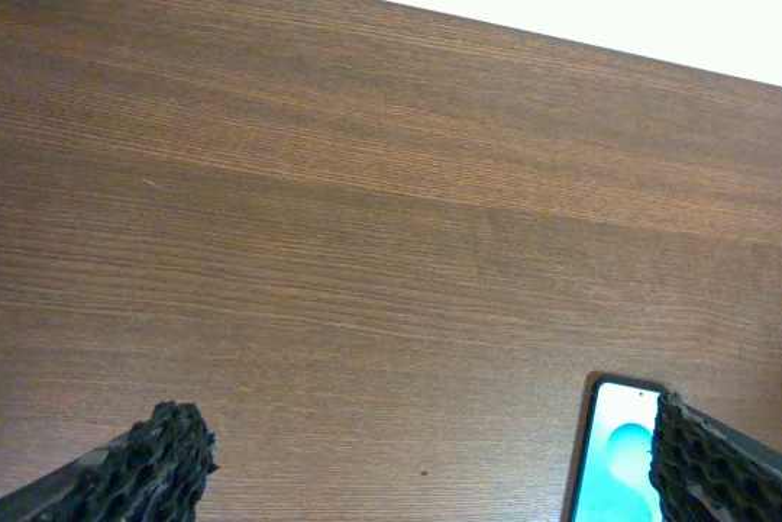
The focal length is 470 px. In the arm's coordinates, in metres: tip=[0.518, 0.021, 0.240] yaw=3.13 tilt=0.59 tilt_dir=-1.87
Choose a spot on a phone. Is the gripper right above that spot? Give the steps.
Phone: pixel (614, 495)
Spot straight below the gripper: (366, 346)
Offset right in the image ≈ 0.191 m
Offset up in the image ≈ -0.114 m
Image right, in the arm's axes = (cos(yaw), sin(yaw)) = (cos(3.13), sin(3.13)) = (-1.000, 0.012)
Image up, in the arm's axes = (-sin(yaw), cos(yaw)) = (-0.012, -1.000)
Move = offset right × image right + offset up × image up = 0.191 × (-1.000, 0.012) + (-0.114) × (-0.012, -1.000) = (-0.190, 0.116) m
Target = tip + move = (0.518, 0.021) + (-0.190, 0.116) = (0.328, 0.137) m
Distance to move = √((-0.190)² + 0.116²) = 0.223 m
Lined up (within 0.02 m)? 0.223 ≥ 0.02, so no
